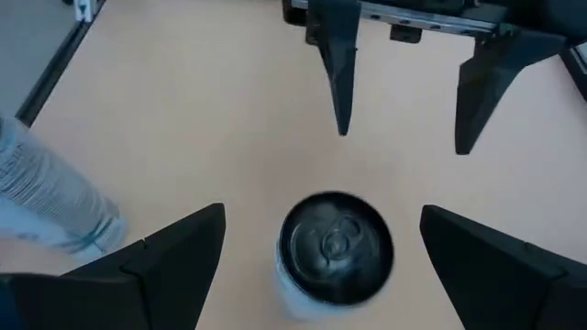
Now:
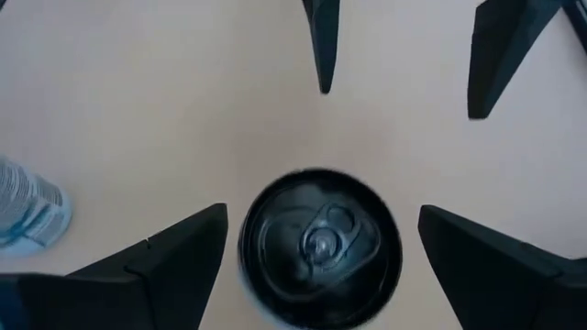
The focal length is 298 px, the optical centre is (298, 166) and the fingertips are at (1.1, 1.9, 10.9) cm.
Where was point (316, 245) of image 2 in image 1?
[331, 245]
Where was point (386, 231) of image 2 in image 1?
[383, 238]
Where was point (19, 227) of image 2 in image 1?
[92, 235]
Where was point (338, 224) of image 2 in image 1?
[348, 231]
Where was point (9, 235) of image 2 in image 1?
[85, 241]
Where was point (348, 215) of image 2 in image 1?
[355, 226]
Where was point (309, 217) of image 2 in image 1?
[326, 226]
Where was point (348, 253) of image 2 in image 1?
[355, 251]
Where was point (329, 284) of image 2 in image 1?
[341, 272]
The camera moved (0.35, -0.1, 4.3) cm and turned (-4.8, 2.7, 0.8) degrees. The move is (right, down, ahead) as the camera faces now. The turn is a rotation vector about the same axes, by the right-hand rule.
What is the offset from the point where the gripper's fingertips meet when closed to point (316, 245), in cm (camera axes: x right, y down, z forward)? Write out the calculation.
In image 1: (331, 245)
Lens distortion: small
Corrected for the turn = (331, 245) rotated by (4.8, -2.7, -0.8) degrees = (317, 218)
Parallax in y = 218 - 245 = -27 px
Pixels from centre = 218 - 166 = 52 px
Depth = (focal length * move down - pixels from centre * move ahead) / parallax = (298 * (-0.1) - 52 * 4.3) / (-27) = (-29.8 - 223.6) / (-27) = -253.4 / (-27) = 9.4 cm
Right of the camera = (x - centre x) * depth / focal length = (316 - 298) * 9.4 / 298 = 0.6 cm
Down from the camera = (y - centre y) * depth / focal length = (245 - 166) * 9.4 / 298 = 2.5 cm
Offset = (right, down, depth) - fingertips = (0.6, 2.5, 9.4) - (1.1, 1.9, 10.9) = (-0.5, 0.6, -1.5) cm
Is that point where the fingertips would close? yes
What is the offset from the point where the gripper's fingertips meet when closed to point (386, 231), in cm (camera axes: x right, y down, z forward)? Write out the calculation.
In image 1: (383, 238)
Lens distortion: small
Corrected for the turn = (383, 238) rotated by (4.8, -2.7, -0.8) degrees = (368, 210)
Parallax in y = 210 - 231 = -21 px
Pixels from centre = 210 - 166 = 44 px
Depth = (focal length * move down - pixels from centre * move ahead) / parallax = (298 * (-0.1) - 44 * 4.3) / (-21) = (-29.8 - 189.2) / (-21) = -219 / (-21) = 10.4 cm
Right of the camera = (x - centre x) * depth / focal length = (386 - 298) * 10.4 / 298 = 3.1 cm
Down from the camera = (y - centre y) * depth / focal length = (231 - 166) * 10.4 / 298 = 2.3 cm
Offset = (right, down, depth) - fingertips = (3.1, 2.3, 10.4) - (1.1, 1.9, 10.9) = (2.0, 0.4, -0.5) cm
Is that point where the fingertips would close? maybe
